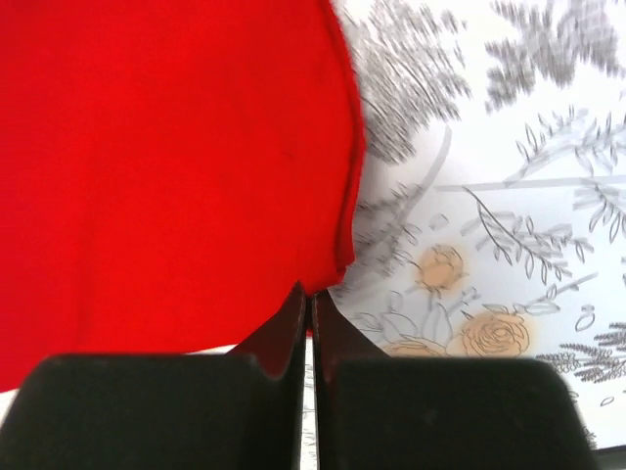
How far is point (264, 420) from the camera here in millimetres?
47

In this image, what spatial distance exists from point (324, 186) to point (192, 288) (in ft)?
0.286

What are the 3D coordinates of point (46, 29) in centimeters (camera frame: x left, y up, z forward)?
(11.1, 8.7, 15.8)

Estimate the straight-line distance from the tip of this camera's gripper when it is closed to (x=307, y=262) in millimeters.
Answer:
20

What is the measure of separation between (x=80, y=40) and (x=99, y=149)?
1.75 inches

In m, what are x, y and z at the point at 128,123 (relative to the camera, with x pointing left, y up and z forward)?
(0.080, 0.050, 0.166)

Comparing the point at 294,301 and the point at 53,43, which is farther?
the point at 53,43

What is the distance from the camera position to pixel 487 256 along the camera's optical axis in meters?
0.151

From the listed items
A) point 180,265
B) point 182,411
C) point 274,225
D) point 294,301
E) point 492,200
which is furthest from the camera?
point 180,265

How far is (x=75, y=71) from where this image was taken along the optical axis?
0.535ft

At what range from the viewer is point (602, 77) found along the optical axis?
121 millimetres

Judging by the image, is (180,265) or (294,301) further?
(180,265)

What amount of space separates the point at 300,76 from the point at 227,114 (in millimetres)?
34

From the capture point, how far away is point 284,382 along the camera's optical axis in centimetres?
4.2

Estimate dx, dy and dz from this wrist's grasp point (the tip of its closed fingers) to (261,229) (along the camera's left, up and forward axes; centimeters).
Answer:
(2.1, 2.3, 1.9)

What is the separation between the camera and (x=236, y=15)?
139 mm

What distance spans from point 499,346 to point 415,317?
37mm

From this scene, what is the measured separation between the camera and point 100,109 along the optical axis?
0.547 ft

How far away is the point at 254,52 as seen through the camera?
14.3 cm

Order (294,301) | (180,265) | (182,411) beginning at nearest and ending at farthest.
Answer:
1. (182,411)
2. (294,301)
3. (180,265)

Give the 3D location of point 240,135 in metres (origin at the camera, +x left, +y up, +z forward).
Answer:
(0.030, 0.042, 0.156)

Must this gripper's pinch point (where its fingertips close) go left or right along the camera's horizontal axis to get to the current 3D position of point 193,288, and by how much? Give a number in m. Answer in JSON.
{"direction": "left", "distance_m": 0.058}

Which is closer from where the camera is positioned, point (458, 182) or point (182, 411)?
point (182, 411)

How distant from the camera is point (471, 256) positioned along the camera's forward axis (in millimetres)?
152

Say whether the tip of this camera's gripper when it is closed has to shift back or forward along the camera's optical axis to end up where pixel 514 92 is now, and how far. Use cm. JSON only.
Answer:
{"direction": "back", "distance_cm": 2.1}

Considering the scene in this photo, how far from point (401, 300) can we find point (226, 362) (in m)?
0.142
